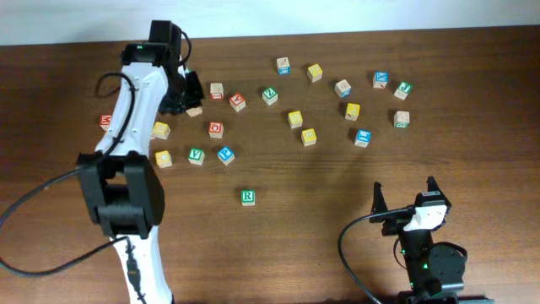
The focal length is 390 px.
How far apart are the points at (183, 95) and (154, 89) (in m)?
0.178
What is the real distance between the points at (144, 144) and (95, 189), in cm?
8.9
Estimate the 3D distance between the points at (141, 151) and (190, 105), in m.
0.307
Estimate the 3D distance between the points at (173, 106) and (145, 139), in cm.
25.9
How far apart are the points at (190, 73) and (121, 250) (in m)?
0.399
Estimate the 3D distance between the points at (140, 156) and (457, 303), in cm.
56.3
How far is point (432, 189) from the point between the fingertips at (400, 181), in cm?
6.1
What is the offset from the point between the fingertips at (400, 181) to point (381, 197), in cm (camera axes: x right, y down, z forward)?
-4.9, 2.7, -4.0
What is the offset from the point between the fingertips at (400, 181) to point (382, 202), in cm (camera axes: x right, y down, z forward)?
-5.0, 3.6, -5.0
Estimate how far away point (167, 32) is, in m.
0.709
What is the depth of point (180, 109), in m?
0.820
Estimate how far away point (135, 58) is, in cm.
62.7
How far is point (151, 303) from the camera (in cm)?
64.5
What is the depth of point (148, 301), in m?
0.642
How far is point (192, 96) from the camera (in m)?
0.810
